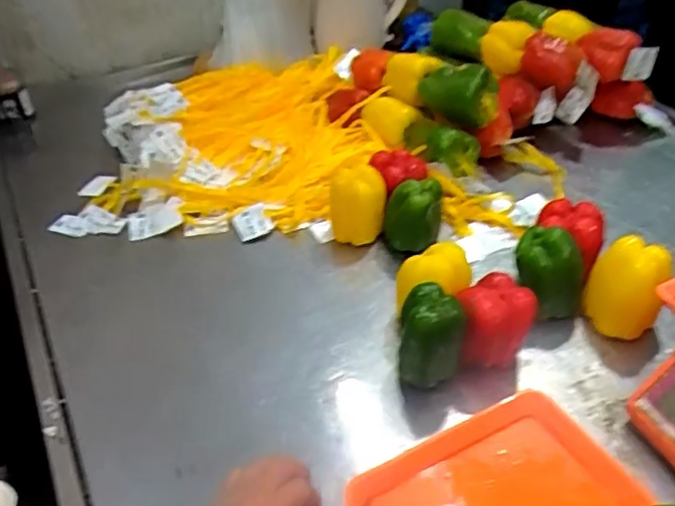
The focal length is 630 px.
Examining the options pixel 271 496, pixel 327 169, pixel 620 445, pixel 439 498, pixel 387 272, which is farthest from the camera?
pixel 327 169

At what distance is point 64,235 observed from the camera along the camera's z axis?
3.071 feet

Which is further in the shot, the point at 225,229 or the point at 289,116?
the point at 289,116

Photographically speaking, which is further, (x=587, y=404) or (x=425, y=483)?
(x=587, y=404)

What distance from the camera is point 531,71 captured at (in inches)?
41.58

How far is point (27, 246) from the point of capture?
3.008 feet

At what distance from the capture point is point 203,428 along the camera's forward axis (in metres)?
0.68

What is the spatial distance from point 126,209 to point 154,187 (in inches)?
2.23

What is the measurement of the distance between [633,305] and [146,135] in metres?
0.74

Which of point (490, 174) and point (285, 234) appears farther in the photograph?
point (490, 174)

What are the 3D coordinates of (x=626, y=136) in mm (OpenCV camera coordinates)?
(503, -204, 1102)

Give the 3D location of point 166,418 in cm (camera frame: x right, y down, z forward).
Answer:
(-18.8, 18.1, 69.3)

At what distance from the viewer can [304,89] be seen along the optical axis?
4.057 ft

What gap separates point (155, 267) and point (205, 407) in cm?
26.8

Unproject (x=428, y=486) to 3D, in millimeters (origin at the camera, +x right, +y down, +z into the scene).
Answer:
(68, 174, 471)

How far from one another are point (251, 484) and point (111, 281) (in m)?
0.44

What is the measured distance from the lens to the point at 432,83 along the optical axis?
101.6 cm

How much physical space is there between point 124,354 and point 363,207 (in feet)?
1.19

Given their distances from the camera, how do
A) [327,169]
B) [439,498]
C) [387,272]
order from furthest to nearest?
[327,169], [387,272], [439,498]

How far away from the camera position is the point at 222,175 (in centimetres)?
103.4

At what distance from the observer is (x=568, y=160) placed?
1.07m

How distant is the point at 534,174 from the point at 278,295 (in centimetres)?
47.2

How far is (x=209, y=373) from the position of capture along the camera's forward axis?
74.4 cm
